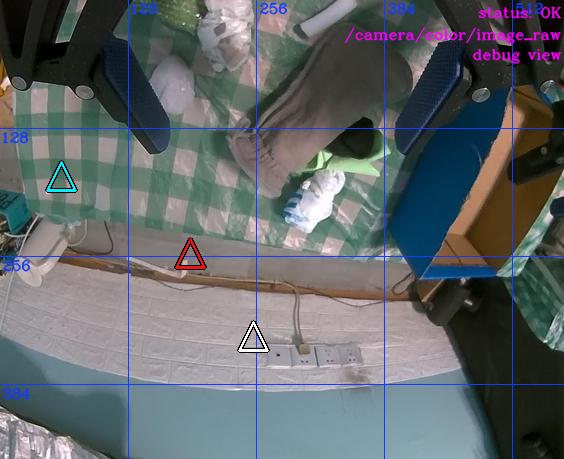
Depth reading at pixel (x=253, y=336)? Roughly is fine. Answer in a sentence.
The distance between the camera and pixel (x=253, y=336) comes out to 0.83 metres.
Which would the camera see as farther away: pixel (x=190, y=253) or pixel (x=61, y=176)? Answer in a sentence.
Out of pixel (x=190, y=253) and pixel (x=61, y=176), the one further from the camera is pixel (x=190, y=253).
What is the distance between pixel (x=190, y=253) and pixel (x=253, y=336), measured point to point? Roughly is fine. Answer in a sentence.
The straight-line distance between pixel (x=190, y=253) and pixel (x=253, y=336) is 0.35 metres.
